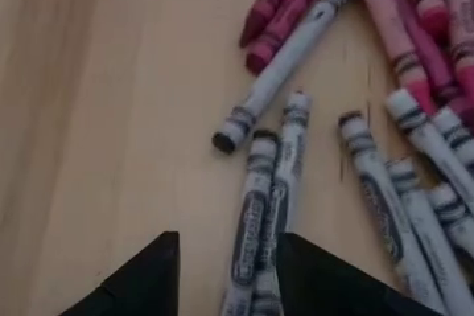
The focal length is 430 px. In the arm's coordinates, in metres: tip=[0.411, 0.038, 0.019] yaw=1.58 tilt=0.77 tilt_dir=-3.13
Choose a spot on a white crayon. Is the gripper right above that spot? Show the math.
White crayon: pixel (423, 135)
Spot straight below the gripper: (228, 268)
Offset right in the picture ≈ 0.064 m
Offset up in the picture ≈ 0.042 m
Picture right, in the arm's axes = (cos(yaw), sin(yaw)) = (cos(1.58), sin(1.58)) = (-0.009, 1.000)
Picture up, in the arm's axes = (-sin(yaw), cos(yaw)) = (-1.000, -0.009)
Move = offset right × picture right + offset up × picture up = 0.064 × (-0.009, 1.000) + 0.042 × (-1.000, -0.009) = (-0.043, 0.064) m
New position = tip + move = (0.411, 0.038) + (-0.043, 0.064) = (0.368, 0.102) m
Distance to move = √((-0.043)² + 0.064²) = 0.077 m
Lined up (within 0.02 m)? 0.077 ≥ 0.02, so no
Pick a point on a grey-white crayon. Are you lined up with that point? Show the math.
Grey-white crayon: pixel (247, 111)
Spot straight below the gripper: (228, 268)
Offset right in the picture ≈ 0.008 m
Offset up in the picture ≈ 0.051 m
Picture right, in the arm's axes = (cos(yaw), sin(yaw)) = (cos(1.58), sin(1.58)) = (-0.009, 1.000)
Picture up, in the arm's axes = (-sin(yaw), cos(yaw)) = (-1.000, -0.009)
Move = offset right × picture right + offset up × picture up = 0.008 × (-0.009, 1.000) + 0.051 × (-1.000, -0.009) = (-0.051, 0.008) m
New position = tip + move = (0.411, 0.038) + (-0.051, 0.008) = (0.360, 0.046) m
Distance to move = √((-0.051)² + 0.008²) = 0.052 m
Lined up (within 0.02 m)? 0.052 ≥ 0.02, so no
